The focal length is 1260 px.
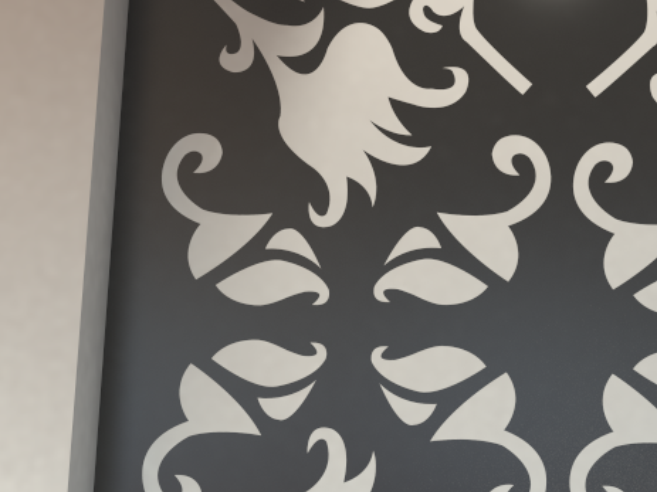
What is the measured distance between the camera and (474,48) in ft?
11.4

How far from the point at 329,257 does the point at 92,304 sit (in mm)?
620

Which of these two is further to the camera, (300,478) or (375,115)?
(375,115)

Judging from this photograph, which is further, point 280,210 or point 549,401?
point 280,210

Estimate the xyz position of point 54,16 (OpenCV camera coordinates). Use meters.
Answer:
(-0.70, -0.59, 3.43)

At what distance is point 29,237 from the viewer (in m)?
3.29

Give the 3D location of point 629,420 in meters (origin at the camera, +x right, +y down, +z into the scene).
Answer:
(0.78, 0.45, 3.19)

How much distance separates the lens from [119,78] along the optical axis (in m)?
3.56

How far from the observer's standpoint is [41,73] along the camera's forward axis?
3395mm

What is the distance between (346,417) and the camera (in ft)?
10.8

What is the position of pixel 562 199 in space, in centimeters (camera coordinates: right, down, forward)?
(63, -13, 335)

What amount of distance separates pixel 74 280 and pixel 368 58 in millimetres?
989

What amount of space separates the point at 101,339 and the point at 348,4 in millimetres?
1132

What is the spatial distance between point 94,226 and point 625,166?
55.1 inches

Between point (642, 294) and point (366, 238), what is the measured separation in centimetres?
75

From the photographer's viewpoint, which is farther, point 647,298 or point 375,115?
point 375,115

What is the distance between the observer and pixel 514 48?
3468mm

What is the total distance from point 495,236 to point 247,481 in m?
0.92

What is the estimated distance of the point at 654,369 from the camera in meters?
3.21

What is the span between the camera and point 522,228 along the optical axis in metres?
3.34

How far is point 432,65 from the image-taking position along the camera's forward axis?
3485 mm
